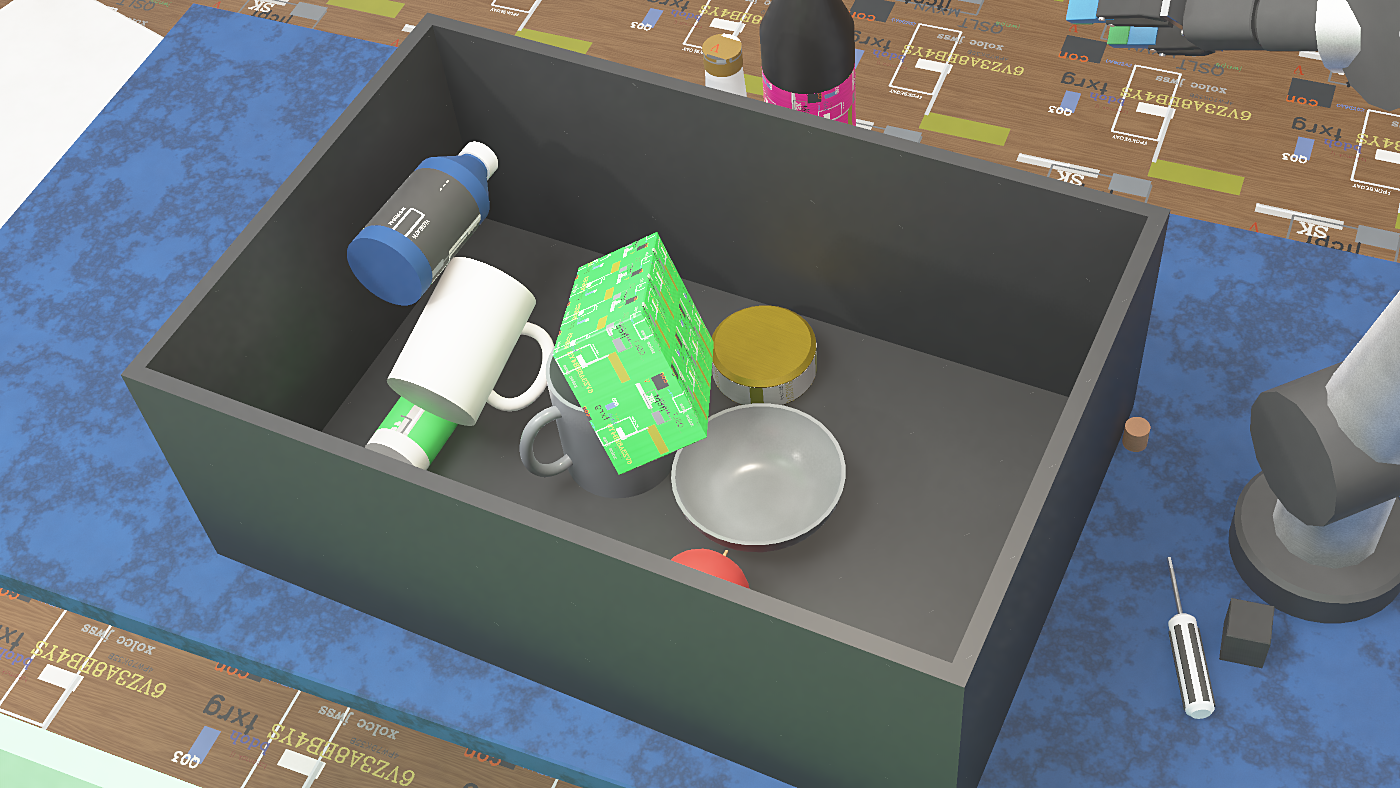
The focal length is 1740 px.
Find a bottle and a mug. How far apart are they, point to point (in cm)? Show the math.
Bottle: pixel (423, 225), depth ≈ 128.4 cm
Mug: pixel (468, 344), depth ≈ 129.3 cm
Offset in the image plane ≈ 9.3 cm
Depth offset = 129.3 - 128.4 = 0.9 cm
Distance = sqrt(offset in the image plane^2 + depth offset^2) = sqrt(9.3^2 + 0.9^2) = 9.3 cm
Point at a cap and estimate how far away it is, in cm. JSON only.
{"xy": [1136, 434], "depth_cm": 131.8}
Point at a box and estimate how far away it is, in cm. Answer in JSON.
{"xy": [637, 354], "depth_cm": 109.7}
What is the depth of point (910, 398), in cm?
137.8
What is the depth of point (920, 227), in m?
1.296
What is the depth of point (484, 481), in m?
1.361
